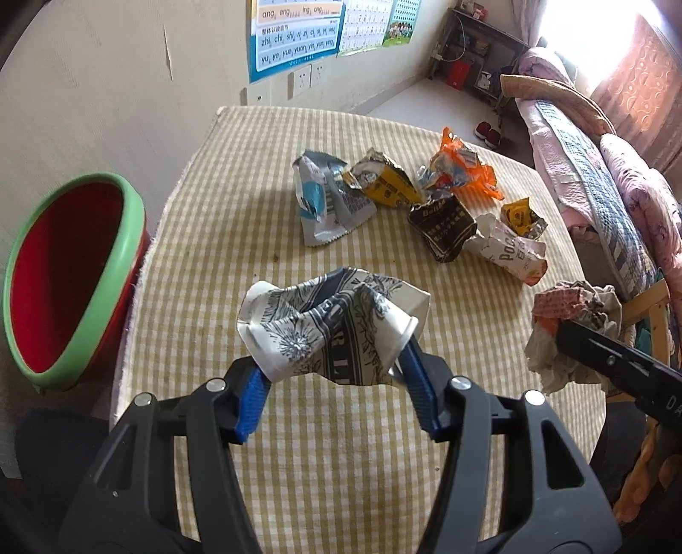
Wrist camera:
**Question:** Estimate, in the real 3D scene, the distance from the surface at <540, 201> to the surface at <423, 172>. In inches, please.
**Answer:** 9

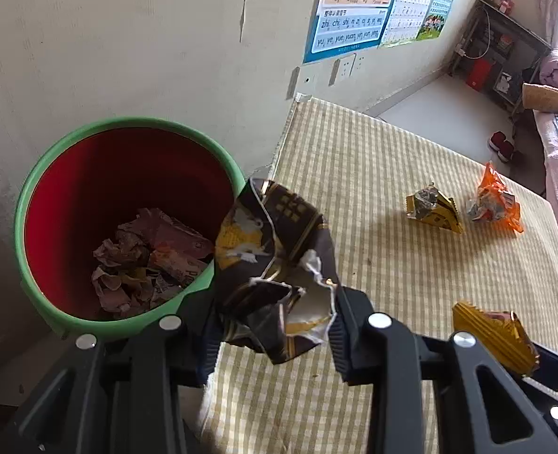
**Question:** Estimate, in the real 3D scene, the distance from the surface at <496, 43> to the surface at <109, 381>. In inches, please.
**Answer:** 106

